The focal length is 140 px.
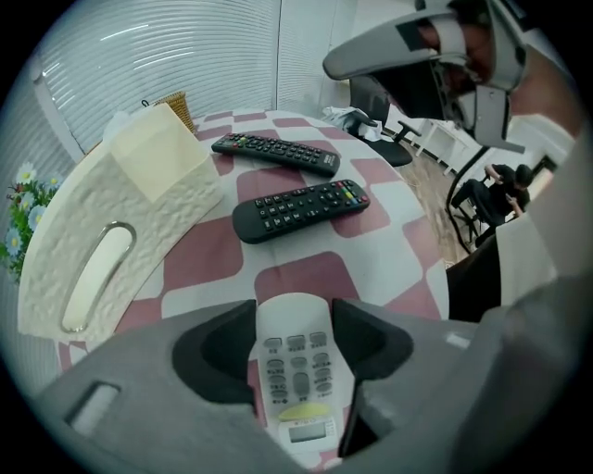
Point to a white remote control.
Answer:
(294, 364)

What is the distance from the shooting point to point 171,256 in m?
0.112

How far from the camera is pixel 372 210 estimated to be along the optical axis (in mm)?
164

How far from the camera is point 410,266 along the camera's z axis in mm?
130

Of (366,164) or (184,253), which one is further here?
(366,164)

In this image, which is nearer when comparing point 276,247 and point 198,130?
point 276,247

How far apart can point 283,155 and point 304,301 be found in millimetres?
172

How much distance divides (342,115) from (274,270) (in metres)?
1.083

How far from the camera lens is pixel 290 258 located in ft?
0.406

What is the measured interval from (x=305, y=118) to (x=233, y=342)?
0.457 m

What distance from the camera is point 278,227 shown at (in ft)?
0.395

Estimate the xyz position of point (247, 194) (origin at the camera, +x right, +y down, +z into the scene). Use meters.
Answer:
(-0.058, -0.048, 0.159)

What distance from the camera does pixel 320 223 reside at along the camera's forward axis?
144 millimetres

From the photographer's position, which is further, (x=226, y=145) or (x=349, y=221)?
(x=226, y=145)

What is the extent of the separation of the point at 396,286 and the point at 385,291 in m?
0.014

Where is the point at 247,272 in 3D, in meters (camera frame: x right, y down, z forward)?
(-0.041, 0.032, 0.114)

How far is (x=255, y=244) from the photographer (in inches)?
4.99

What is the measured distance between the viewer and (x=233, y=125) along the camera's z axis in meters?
0.276
